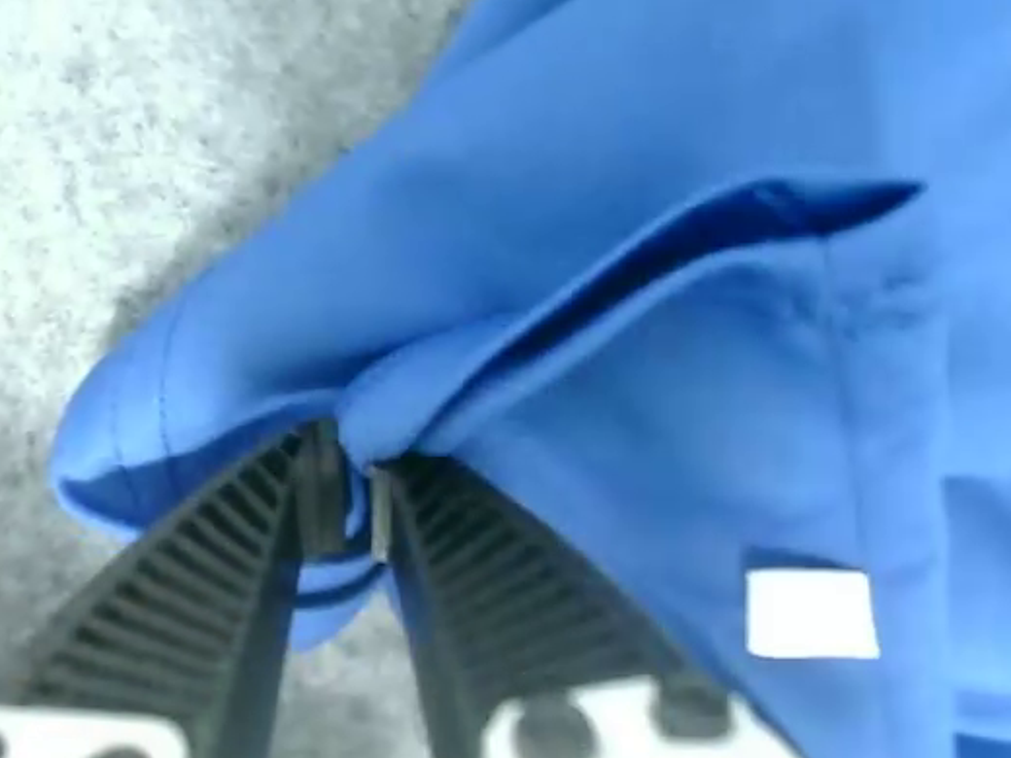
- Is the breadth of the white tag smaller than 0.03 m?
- Yes
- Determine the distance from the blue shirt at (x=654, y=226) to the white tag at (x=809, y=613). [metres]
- Approximately 0.070 m.
